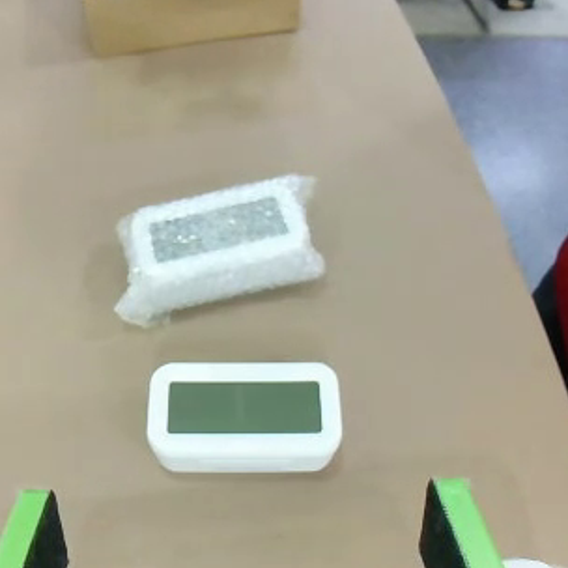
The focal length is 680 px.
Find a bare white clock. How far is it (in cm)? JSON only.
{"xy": [247, 413], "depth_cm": 47.3}
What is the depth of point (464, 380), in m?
0.533
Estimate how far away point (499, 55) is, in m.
2.107
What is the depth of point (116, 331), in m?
0.559
